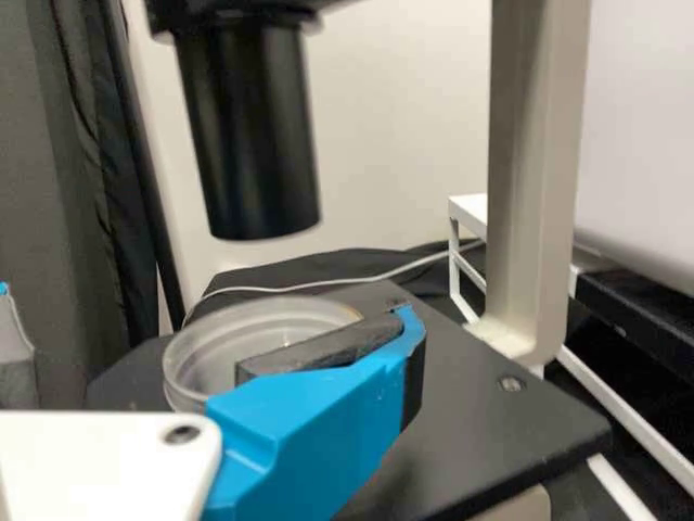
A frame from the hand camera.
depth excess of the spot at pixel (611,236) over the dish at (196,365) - 5 inches
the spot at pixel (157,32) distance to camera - 6 inches
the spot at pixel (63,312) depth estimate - 32 inches
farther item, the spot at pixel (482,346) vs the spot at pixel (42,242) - the spot at pixel (42,242)
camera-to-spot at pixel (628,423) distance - 14 inches
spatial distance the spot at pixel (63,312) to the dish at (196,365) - 29 inches
